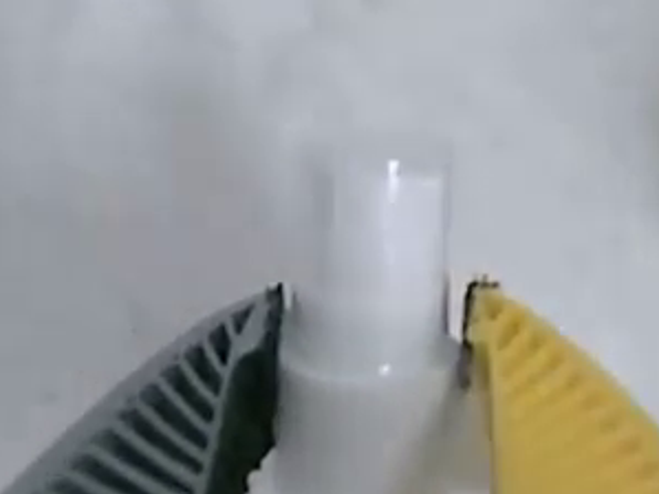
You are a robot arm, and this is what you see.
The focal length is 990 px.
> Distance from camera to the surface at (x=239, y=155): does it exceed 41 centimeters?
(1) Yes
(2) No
(2) No
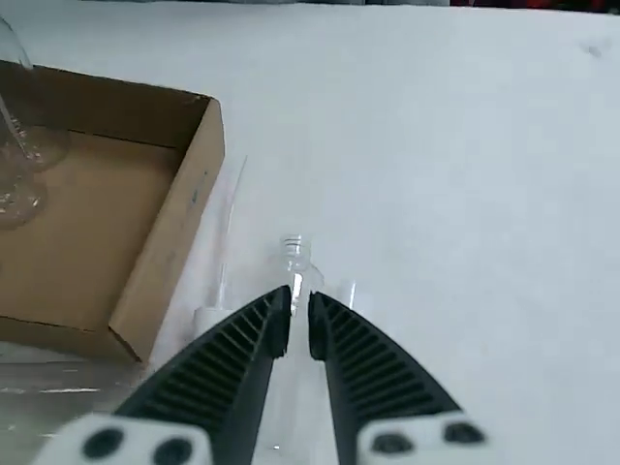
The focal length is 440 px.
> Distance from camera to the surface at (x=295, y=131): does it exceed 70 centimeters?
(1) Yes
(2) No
(2) No
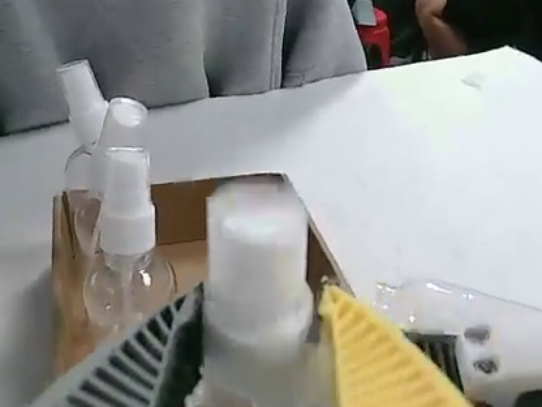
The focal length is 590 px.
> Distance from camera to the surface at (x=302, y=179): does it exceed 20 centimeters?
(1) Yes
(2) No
(1) Yes
